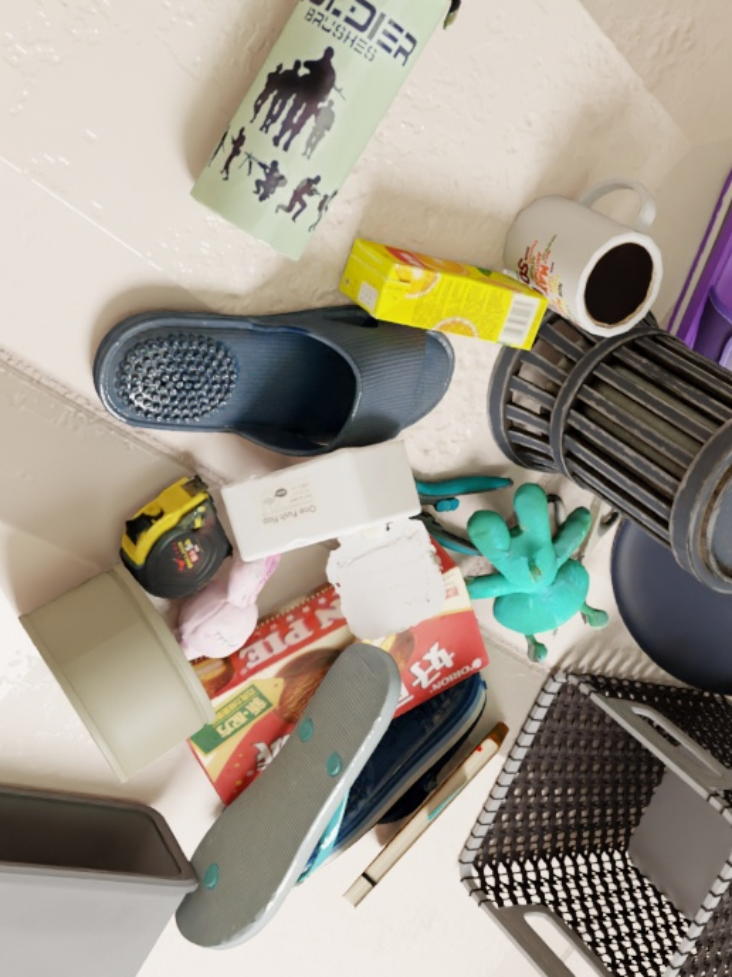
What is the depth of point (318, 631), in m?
0.961
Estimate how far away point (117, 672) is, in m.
0.819
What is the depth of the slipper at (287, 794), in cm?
94.3
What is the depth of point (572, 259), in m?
0.885
